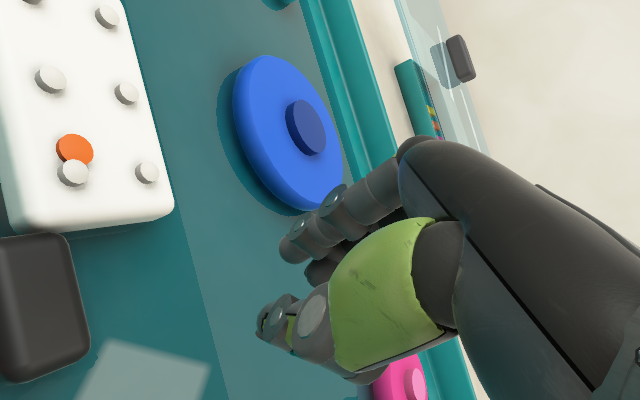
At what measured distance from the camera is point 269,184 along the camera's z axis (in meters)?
0.354

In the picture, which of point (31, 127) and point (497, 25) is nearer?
point (31, 127)

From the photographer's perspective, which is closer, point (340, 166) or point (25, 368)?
point (25, 368)

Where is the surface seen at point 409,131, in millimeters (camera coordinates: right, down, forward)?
(196, -150, 889)

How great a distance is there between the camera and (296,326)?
0.120 m

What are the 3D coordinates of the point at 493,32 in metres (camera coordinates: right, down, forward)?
(0.715, -0.690, 1.673)

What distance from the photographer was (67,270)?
0.181 meters

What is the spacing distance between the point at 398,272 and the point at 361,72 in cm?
55.3

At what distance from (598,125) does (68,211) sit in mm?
1789

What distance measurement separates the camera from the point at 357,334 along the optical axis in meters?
0.098

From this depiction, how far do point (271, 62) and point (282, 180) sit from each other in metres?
0.124

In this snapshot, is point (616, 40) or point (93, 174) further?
point (616, 40)

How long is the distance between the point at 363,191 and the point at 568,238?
3.29 inches

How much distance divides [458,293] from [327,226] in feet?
0.285

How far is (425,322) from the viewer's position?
88 millimetres

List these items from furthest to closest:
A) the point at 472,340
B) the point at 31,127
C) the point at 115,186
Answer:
the point at 115,186, the point at 31,127, the point at 472,340

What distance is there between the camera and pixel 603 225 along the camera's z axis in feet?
0.263

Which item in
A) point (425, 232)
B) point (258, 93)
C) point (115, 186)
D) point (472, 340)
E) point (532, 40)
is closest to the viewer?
point (472, 340)

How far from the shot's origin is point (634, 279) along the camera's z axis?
0.204ft

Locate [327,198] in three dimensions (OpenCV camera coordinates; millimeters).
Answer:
(3, -1, 167)

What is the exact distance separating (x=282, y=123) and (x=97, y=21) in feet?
0.579

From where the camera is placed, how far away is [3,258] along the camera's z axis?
0.162 meters

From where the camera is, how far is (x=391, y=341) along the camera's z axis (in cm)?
9.4
